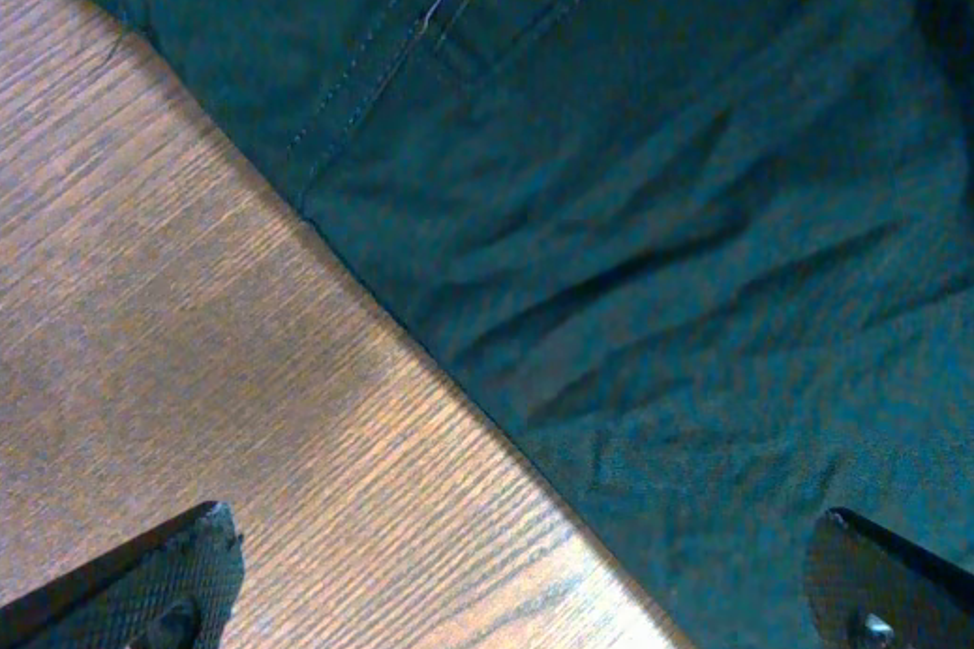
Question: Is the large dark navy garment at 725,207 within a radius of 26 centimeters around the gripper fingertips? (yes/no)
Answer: Yes.

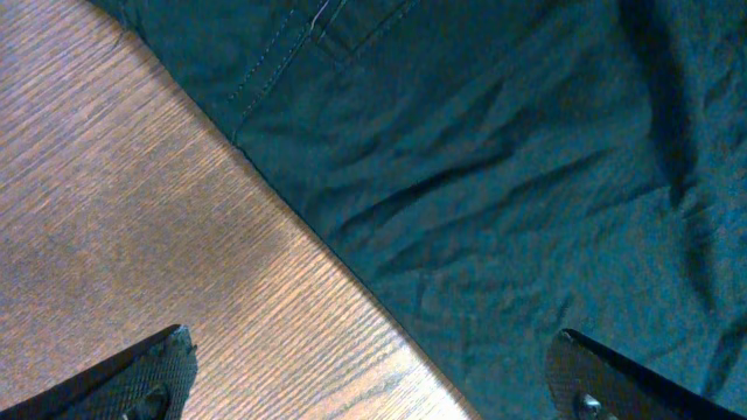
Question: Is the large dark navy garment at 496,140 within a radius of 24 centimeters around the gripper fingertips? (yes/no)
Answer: Yes.

